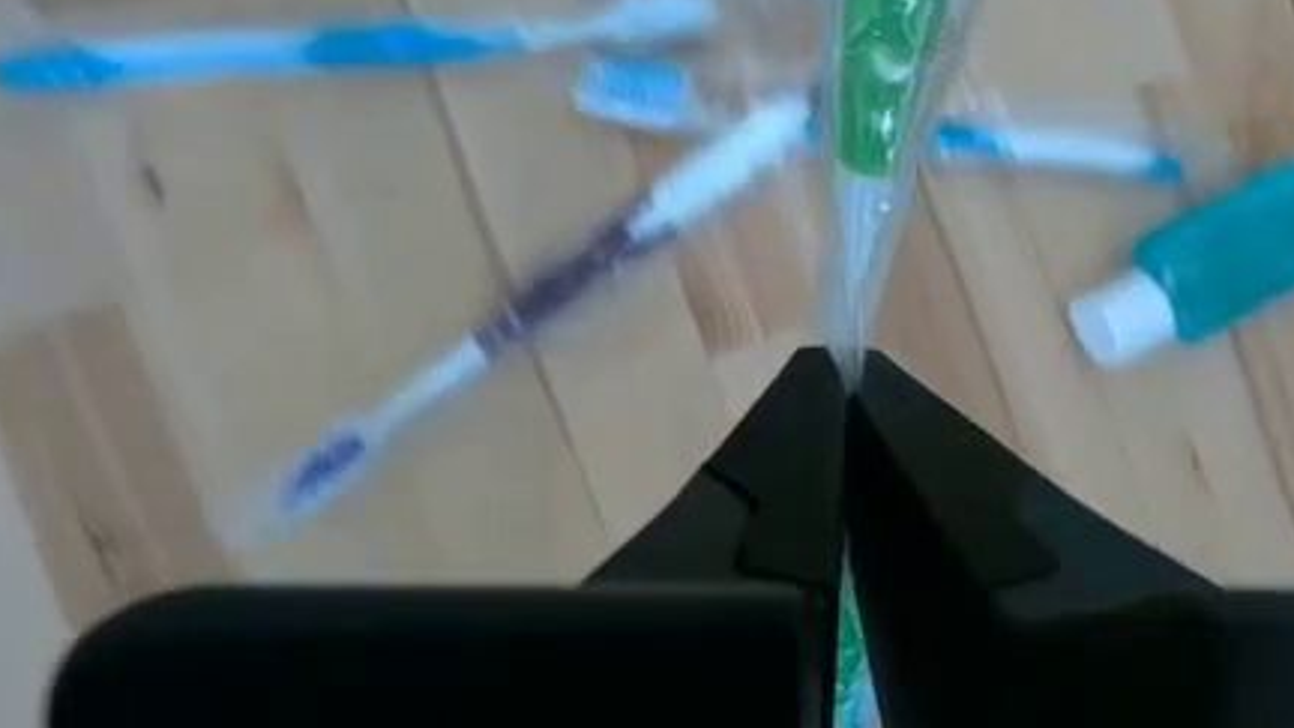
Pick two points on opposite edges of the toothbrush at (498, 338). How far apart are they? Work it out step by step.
Real size ~ 18.7 cm
Opposite edges: (255, 522), (807, 105)
Apparent size = sqrt((807 - 255)**2 + (522 - 105)**2) = 692 px
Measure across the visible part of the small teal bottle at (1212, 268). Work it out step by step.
Real size ~ 3.5 cm
Opposite edges: (1183, 214), (1241, 319)
Apparent size = sqrt((1241 - 1183)**2 + (319 - 214)**2) = 120 px
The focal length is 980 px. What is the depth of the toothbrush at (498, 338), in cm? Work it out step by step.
Depth = focal length * real size / apparent size = 980 * 18.7 / 692 = 26.5 cm
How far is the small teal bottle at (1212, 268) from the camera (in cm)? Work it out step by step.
Depth = focal length * real size / apparent size = 980 * 3.5 / 120 = 28.6 cm
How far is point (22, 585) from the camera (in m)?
0.244
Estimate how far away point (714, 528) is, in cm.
6.5
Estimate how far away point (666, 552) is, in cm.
6.2
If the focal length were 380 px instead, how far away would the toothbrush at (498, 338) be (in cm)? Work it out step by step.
Depth = focal length * real size / apparent size = 380 * 18.7 / 692 = 10.3 cm
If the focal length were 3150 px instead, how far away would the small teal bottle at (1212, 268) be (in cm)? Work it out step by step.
Depth = focal length * real size / apparent size = 3150 * 3.5 / 120 = 91.9 cm
